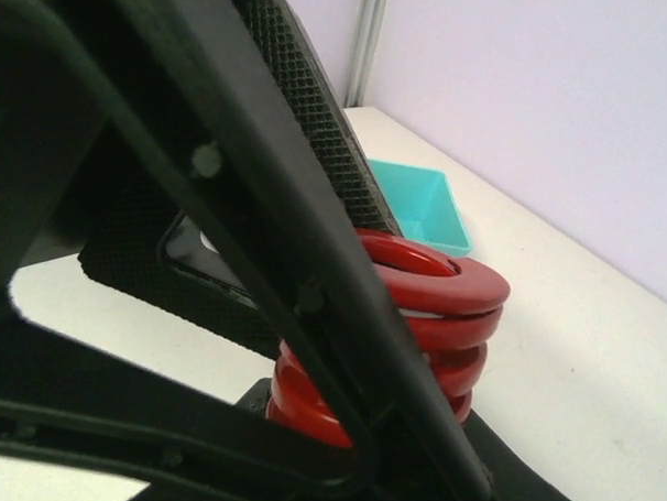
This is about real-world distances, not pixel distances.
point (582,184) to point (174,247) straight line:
55.8 cm
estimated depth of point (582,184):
52.6 cm
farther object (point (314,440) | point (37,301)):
point (37,301)
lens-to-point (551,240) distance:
57.0 cm
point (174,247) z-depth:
9.5 cm
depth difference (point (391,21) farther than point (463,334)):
65.1 cm
